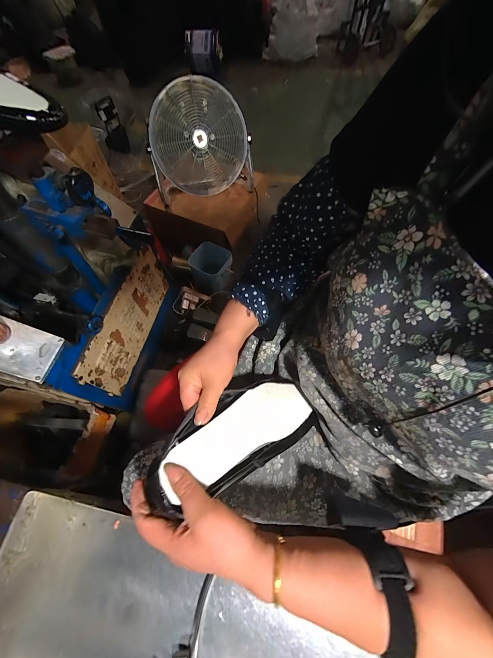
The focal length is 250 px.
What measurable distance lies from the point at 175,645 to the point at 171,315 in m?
1.203

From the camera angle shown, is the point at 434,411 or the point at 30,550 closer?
the point at 434,411

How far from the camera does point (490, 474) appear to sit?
18.4 centimetres

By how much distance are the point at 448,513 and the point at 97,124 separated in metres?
2.473

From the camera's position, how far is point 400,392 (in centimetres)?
22.0

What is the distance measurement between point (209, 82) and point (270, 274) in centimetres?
153.4

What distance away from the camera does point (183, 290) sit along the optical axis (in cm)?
137.6

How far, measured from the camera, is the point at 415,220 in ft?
0.638

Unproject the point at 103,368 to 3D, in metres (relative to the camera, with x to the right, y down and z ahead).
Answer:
(-0.497, 0.134, 0.839)

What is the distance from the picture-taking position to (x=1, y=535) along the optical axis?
440 mm

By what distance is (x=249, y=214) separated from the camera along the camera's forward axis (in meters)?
1.666

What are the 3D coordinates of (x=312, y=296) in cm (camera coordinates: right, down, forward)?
(11.4, -5.8, 44.2)

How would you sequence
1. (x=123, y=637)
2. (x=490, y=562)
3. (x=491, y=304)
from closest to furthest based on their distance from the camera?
(x=491, y=304) → (x=490, y=562) → (x=123, y=637)

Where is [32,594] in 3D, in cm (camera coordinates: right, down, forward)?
(-31.9, 39.4, 35.9)

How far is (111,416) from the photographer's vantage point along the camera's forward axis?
3.255ft

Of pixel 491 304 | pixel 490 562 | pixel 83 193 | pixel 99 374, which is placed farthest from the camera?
pixel 99 374

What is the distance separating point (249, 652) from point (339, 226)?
0.578 metres

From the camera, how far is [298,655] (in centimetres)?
34.0

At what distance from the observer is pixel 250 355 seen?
0.449 metres

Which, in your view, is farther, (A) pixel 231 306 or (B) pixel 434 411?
(A) pixel 231 306

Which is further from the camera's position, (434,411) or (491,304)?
(434,411)

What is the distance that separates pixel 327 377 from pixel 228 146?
150.4 cm

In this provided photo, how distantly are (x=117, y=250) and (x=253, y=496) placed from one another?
0.813 meters
